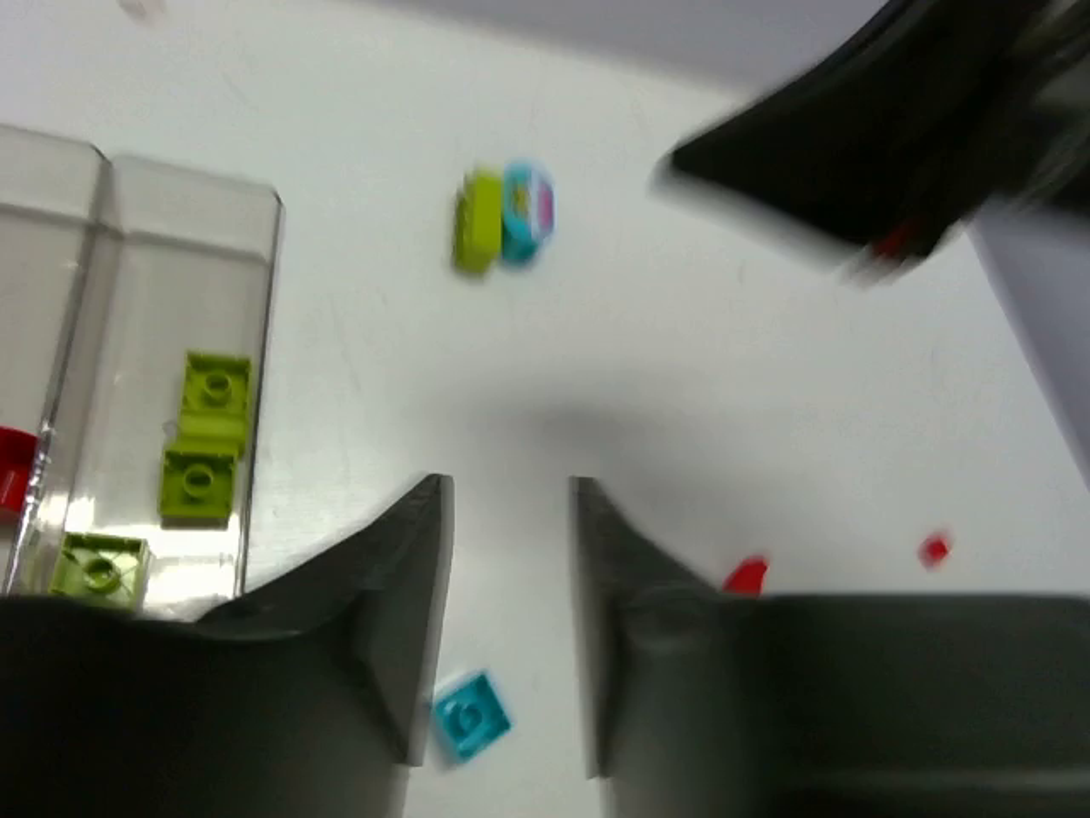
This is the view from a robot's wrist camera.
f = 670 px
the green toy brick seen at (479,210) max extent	7 cm
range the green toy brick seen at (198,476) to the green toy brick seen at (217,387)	5 cm
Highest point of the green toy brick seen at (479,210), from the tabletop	3 cm
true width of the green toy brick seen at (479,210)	3 cm
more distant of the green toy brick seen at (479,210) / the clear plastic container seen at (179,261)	the green toy brick
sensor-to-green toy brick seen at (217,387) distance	34 cm
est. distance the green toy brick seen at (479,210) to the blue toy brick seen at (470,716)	30 cm
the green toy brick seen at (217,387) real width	3 cm
